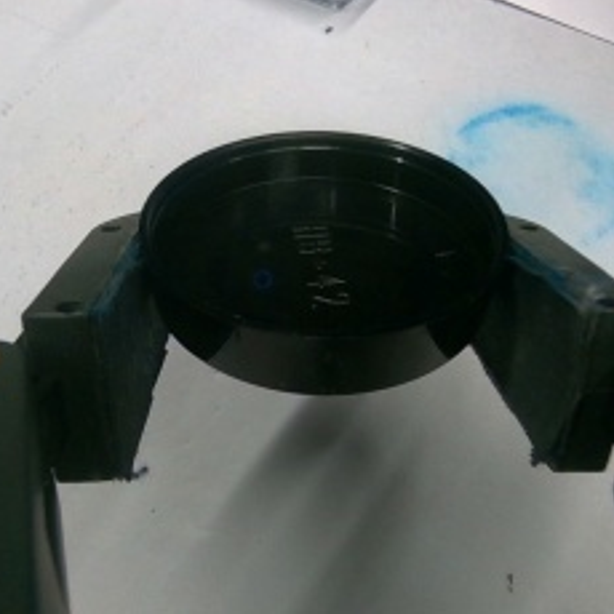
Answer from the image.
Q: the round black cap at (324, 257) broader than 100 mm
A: Nope
